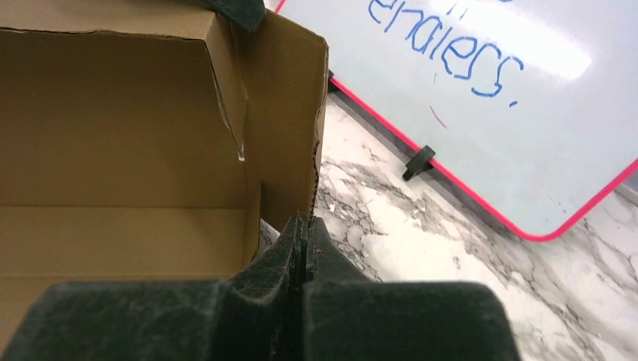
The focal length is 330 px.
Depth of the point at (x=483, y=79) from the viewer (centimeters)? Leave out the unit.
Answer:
31.6
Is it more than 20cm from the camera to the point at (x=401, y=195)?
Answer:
yes
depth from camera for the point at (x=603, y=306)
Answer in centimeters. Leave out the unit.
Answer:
30.1
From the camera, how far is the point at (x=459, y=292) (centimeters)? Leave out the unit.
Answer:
3.2
